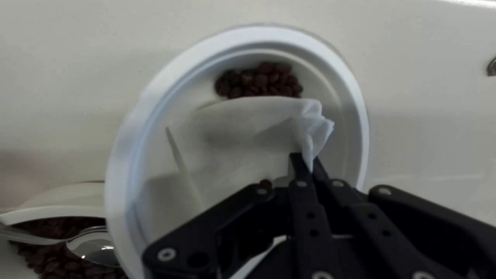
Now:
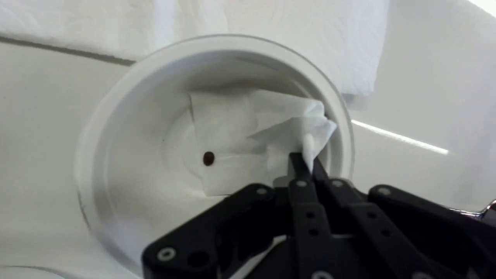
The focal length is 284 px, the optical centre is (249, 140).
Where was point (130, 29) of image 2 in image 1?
out of view
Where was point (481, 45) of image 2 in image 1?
out of view
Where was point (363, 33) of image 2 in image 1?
out of view
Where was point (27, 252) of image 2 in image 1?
[85, 169]
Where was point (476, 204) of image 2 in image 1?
out of view
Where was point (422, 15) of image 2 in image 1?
out of view
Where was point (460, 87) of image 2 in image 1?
out of view
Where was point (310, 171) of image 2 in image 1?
on the gripper
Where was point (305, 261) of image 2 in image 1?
on the gripper
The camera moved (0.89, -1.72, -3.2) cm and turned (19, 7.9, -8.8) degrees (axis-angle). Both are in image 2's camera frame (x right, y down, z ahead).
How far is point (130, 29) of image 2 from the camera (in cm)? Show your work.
Same point in image 1: out of view, so can't triangulate
Estimated depth: about 16.8 cm
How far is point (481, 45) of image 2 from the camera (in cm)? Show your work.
Same point in image 1: out of view, so can't triangulate
Estimated depth: about 24.2 cm
